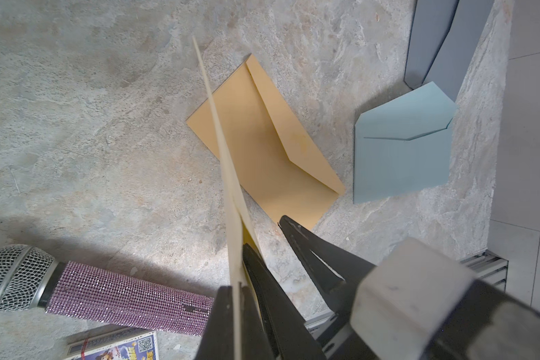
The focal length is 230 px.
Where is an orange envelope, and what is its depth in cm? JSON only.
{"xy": [285, 174], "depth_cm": 29.8}
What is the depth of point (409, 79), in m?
0.354
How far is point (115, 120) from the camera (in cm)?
22.5
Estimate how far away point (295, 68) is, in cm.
28.6
